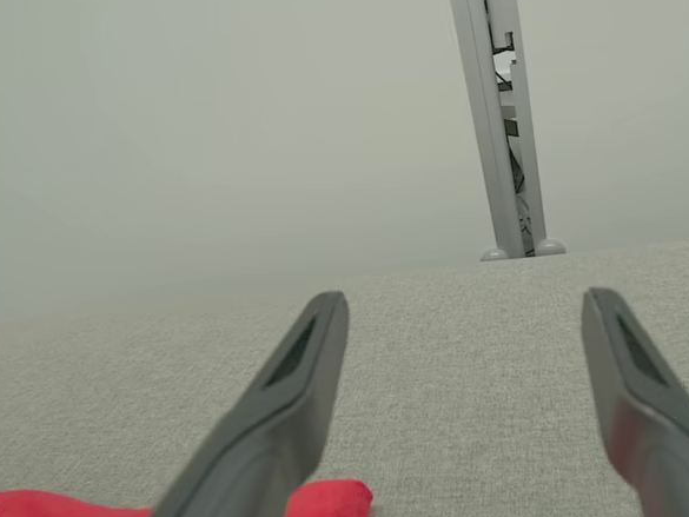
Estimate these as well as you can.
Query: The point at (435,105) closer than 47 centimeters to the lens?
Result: No
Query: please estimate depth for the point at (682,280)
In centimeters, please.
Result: 34.5
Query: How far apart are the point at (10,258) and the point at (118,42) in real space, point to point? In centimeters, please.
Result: 41.6
